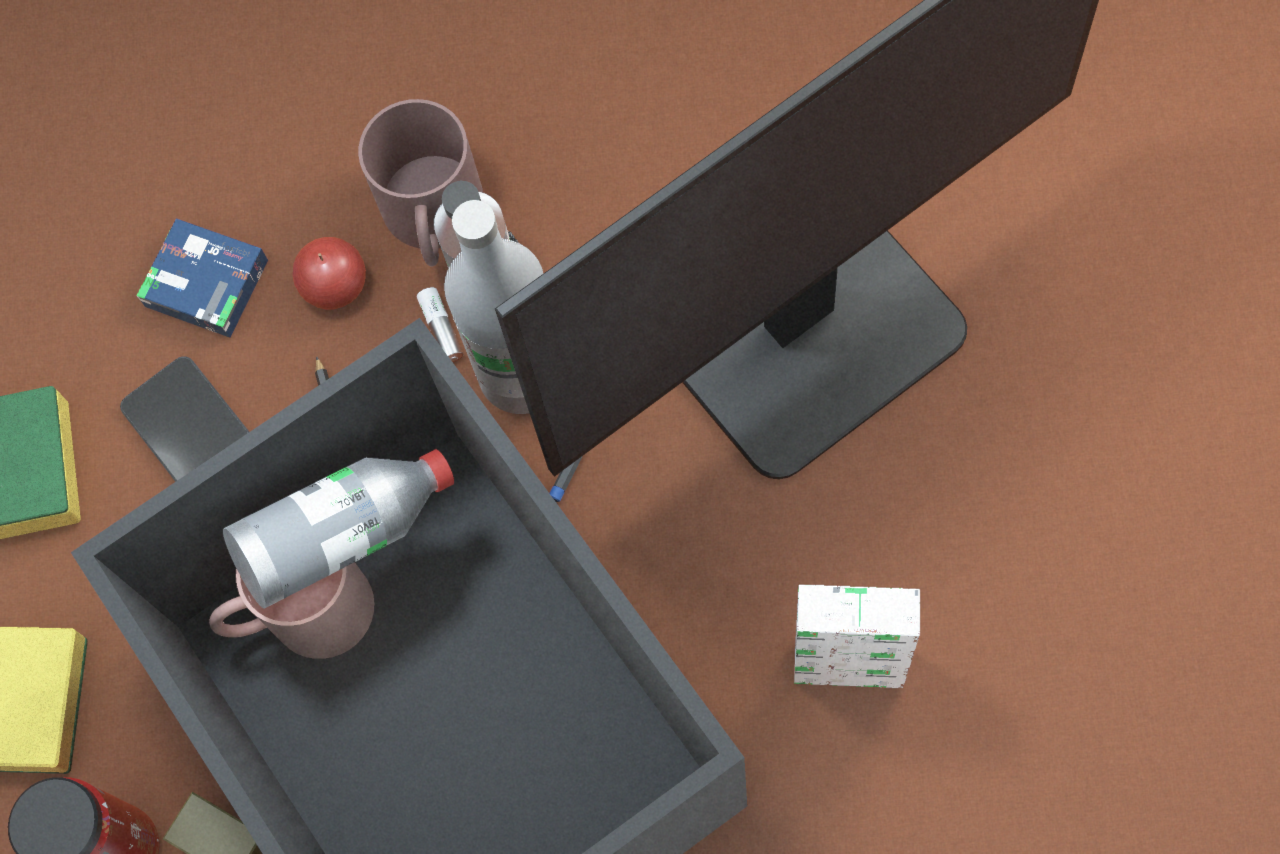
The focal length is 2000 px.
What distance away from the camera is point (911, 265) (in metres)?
1.685

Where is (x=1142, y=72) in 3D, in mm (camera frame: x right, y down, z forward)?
(438, -309, 1742)

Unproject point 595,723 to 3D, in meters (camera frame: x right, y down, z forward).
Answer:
(-0.035, 0.234, 1.580)

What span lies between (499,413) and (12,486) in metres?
0.403

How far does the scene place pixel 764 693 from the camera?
5.193 feet

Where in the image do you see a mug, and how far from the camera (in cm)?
[415,164], 175.1 cm

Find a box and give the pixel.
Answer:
[202, 277]

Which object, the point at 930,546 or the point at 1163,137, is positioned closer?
the point at 930,546

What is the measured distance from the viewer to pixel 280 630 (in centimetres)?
152.4

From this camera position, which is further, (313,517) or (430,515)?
(430,515)

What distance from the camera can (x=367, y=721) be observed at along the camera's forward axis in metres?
1.592

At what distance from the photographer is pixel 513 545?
163.2 cm

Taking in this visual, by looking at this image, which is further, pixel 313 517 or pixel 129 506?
pixel 129 506

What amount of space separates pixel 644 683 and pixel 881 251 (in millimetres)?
427

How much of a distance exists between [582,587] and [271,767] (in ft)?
0.989

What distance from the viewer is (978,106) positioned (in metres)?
1.473

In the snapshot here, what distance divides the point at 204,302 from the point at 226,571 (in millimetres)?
245

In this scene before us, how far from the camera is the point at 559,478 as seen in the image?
164.1 centimetres

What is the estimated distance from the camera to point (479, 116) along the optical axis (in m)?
1.767
